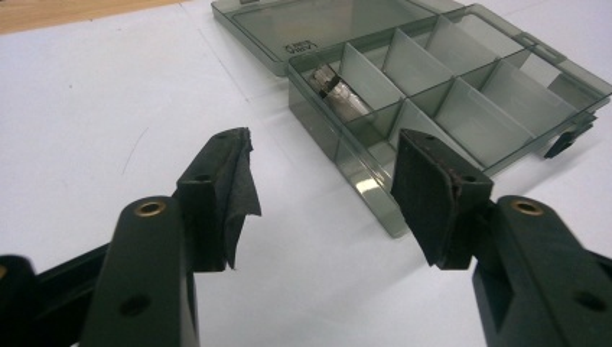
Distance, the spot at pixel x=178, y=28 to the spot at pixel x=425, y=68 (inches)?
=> about 8.6 inches
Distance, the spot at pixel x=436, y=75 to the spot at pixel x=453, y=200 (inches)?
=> about 6.9 inches
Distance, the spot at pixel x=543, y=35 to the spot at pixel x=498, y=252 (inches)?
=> about 15.1 inches
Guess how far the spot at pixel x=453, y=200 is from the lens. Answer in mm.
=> about 79 millimetres
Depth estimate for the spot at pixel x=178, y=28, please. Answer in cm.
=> about 28.6 centimetres
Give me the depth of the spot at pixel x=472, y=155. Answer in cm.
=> about 22.3 centimetres
